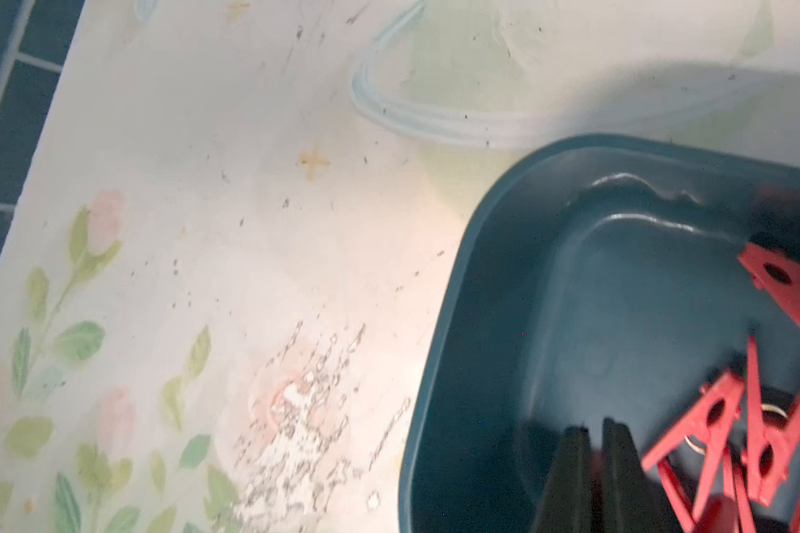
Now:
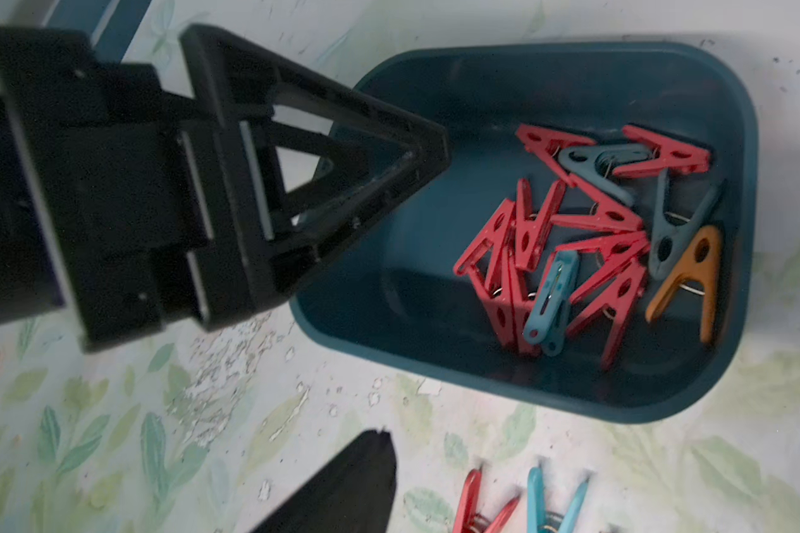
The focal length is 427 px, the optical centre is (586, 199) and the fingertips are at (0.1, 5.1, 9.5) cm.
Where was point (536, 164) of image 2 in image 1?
[769, 311]
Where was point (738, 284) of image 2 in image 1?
out of view
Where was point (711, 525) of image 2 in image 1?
out of view
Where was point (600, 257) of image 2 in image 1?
out of view
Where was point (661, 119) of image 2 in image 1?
out of view
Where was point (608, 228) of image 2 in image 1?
out of view
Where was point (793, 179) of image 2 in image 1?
out of view
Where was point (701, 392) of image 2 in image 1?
out of view
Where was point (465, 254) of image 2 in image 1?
[658, 449]
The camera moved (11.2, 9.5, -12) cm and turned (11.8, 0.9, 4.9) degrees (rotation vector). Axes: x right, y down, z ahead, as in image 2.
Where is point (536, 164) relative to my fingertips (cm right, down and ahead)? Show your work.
Same point in image 1: (769, 311)
Lens distortion: small
Without the rotation = (769, 311) rotated by (-11.8, -0.9, -4.9) degrees = (788, 393)
Disparity in x = 788 − 536 = 252 px
Pixels from centre = 788 − 586 = 202 px
Depth = (focal length × move right − pixels from centre × move ahead) / disparity = (427 × 11.2 − 202 × (-12)) / 252 = (4782.4 − (-2424)) / 252 = 7206.4 / 252 = 28.6 cm
Right of the camera ≈ -3.4 cm
Down from the camera ≈ -2.1 cm
From the fingertips = (right, down, depth) − fingertips = (-3.4, -2.1, 28.6) − (0.1, 5.1, 9.5) = (-3.5, -7.2, 19.1) cm
Between the fingers? no
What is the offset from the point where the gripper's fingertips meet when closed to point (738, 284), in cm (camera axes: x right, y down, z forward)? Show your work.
Same point in image 1: out of view, so can't triangulate
Estimated depth ≈ 17.2 cm
Right of the camera ≈ 6.1 cm
Down from the camera ≈ 3.2 cm
From the fingertips = (right, down, depth) − fingertips = (6.1, 3.2, 17.2) − (0.1, 5.1, 9.5) = (6.0, -1.9, 7.7) cm
Between the fingers? no
